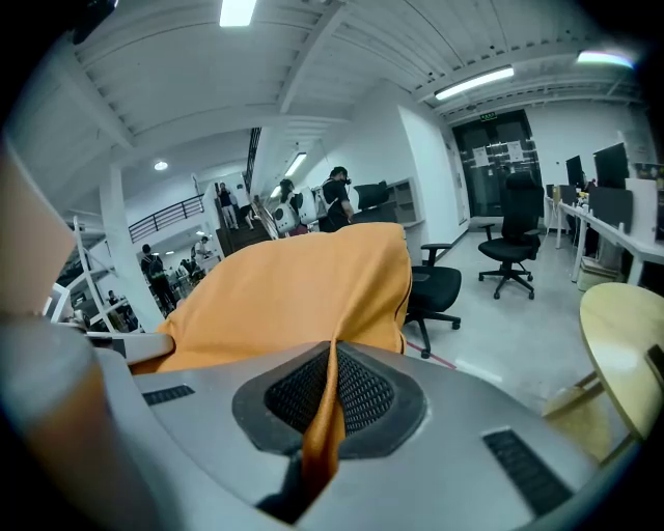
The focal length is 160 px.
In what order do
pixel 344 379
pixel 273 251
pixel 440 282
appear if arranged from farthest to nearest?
1. pixel 440 282
2. pixel 273 251
3. pixel 344 379

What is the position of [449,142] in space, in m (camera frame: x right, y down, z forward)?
(2.509, -2.683, 2.442)

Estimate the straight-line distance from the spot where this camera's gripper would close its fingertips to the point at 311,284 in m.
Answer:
0.050

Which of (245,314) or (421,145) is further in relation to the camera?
(421,145)

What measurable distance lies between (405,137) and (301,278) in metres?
2.446

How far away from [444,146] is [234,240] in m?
5.425

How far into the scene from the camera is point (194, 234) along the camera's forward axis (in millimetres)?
4580

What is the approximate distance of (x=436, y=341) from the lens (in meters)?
0.975

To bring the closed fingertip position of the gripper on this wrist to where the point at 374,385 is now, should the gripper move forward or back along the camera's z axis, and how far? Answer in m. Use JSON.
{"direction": "back", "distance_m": 0.041}

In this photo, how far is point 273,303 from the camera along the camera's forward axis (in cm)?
13.8

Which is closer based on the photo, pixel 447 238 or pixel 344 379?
pixel 344 379

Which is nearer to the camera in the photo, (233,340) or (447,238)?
(233,340)

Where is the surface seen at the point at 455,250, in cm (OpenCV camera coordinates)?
(212.3, -25.5, 235.4)

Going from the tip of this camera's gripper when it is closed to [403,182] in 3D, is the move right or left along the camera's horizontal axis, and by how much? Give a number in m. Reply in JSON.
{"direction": "right", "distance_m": 0.932}

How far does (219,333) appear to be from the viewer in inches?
5.08

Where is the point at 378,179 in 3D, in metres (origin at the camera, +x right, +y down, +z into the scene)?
(0.684, -1.353, 2.268)

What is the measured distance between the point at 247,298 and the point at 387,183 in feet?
8.369

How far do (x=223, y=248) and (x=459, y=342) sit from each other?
4045 mm

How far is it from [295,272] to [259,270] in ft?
0.132

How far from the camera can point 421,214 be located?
195.1 centimetres

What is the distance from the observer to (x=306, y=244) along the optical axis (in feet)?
0.543

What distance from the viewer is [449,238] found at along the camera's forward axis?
2.405m

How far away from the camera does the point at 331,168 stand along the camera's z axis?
9.798 feet

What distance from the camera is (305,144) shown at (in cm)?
294.3

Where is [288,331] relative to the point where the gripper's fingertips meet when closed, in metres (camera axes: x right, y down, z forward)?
(-0.033, 0.004, 0.019)

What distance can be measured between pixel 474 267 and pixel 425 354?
5.249ft

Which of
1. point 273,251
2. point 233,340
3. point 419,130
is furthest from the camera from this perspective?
point 419,130
